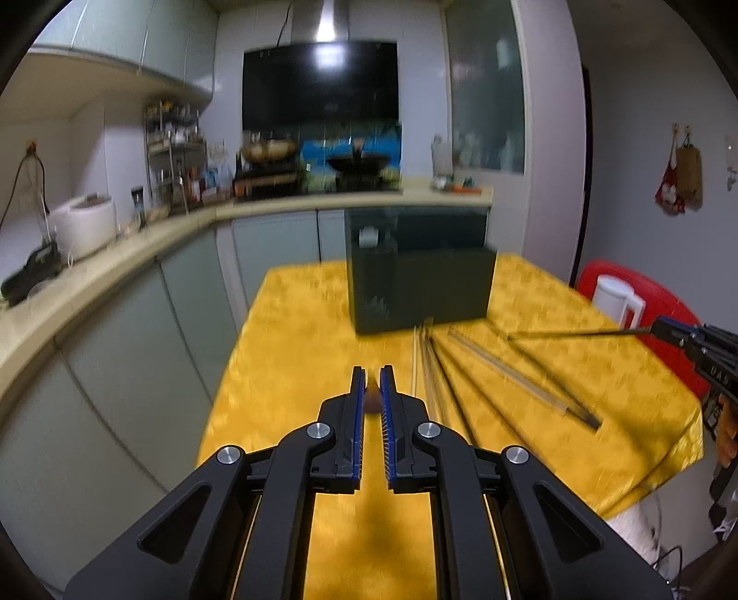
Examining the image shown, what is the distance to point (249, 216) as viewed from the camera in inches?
40.99

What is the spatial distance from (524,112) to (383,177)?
0.93 m

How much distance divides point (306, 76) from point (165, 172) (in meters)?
0.86

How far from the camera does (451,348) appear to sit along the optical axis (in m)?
0.37

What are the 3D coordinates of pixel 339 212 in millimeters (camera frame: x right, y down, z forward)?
(-115, -374, 1082)

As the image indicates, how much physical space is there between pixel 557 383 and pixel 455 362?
139 mm

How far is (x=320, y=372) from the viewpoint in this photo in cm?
33.2

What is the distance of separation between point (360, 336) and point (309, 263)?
84.0 cm

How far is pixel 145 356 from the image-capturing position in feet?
1.82

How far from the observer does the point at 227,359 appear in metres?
1.12

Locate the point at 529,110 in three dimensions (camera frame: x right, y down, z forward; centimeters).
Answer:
(56.6, -69.1, 70.2)

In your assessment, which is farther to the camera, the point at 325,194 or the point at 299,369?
the point at 325,194

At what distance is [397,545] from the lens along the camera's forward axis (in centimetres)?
15.1

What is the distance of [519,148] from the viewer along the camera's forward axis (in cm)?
84.2

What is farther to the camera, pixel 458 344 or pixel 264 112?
pixel 264 112

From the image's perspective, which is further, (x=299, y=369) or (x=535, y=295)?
(x=535, y=295)

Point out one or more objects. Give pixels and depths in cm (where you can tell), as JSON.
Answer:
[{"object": "yellow tablecloth", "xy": [295, 351], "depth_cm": 37.0}, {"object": "kitchen counter", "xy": [139, 245], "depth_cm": 59.6}, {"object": "reddish-brown chopstick", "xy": [372, 399]}, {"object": "rice cooker", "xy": [86, 224]}]

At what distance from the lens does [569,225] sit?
2.983 feet
